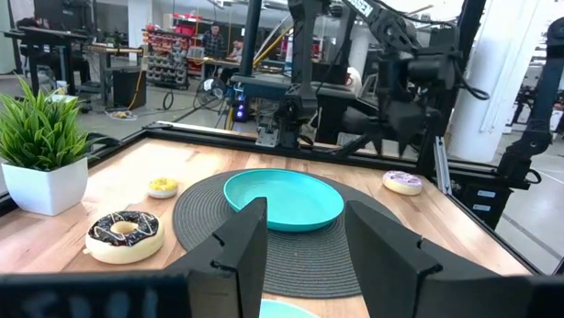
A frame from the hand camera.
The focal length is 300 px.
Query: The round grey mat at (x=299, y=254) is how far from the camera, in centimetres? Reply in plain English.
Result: The camera sees the round grey mat at (x=299, y=254) at a depth of 41.2cm.
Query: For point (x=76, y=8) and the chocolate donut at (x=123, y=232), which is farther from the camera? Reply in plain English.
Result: From the camera's viewpoint, the farther of point (x=76, y=8) and the chocolate donut at (x=123, y=232) is point (x=76, y=8).
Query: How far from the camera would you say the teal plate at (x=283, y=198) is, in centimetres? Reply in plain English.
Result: From the lens, the teal plate at (x=283, y=198) is about 55.1cm away.
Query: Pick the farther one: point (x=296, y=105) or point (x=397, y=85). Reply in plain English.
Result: Measured from the camera, the farther of point (x=296, y=105) and point (x=397, y=85) is point (x=296, y=105).
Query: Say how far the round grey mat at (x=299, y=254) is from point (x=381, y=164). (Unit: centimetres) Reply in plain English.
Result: The straight-line distance between the round grey mat at (x=299, y=254) and point (x=381, y=164) is 47.0cm.
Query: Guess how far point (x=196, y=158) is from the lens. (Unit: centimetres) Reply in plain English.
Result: In camera coordinates, point (x=196, y=158) has a depth of 67.8cm.
